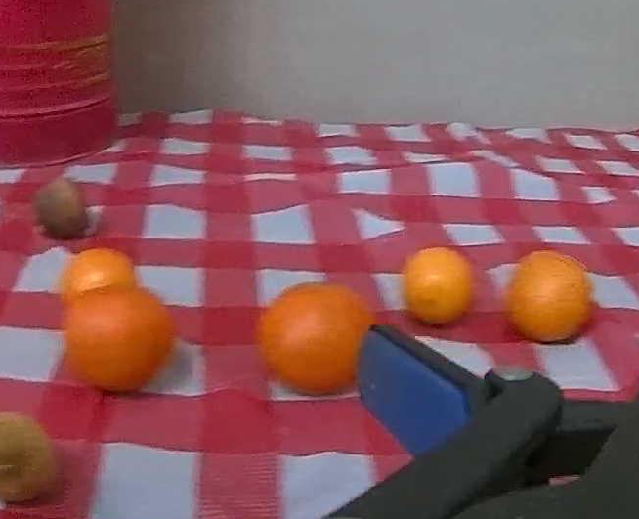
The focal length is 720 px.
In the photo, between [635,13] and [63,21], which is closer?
[63,21]

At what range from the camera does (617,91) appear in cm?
62.3

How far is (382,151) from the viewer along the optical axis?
0.513 metres

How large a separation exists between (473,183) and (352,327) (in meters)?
0.224

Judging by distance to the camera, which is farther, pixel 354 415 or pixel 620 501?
pixel 354 415

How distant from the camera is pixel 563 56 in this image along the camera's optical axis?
60.1 cm

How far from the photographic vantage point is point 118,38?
1.779 ft

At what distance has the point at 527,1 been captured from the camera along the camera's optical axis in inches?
22.69

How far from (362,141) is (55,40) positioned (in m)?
0.231

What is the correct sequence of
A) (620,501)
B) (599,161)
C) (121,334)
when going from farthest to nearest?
(599,161) → (121,334) → (620,501)

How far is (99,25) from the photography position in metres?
0.438

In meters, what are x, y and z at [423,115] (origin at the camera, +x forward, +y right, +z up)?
(0.605, 0.090, 0.118)

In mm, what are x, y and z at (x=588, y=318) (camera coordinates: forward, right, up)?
(315, 123, -29)

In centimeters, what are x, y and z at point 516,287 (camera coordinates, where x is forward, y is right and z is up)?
(30.6, 8.5, -1.4)

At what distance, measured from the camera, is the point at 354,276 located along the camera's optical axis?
348 millimetres

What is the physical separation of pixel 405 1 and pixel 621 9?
209mm

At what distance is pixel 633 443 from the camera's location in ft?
0.265

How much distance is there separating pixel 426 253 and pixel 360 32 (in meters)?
0.312

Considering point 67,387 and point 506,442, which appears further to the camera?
point 67,387

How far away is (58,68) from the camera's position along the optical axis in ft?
1.367

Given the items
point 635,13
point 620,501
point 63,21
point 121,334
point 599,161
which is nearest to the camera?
point 620,501

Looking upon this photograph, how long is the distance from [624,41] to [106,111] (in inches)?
18.05

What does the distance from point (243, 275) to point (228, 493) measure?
0.140m
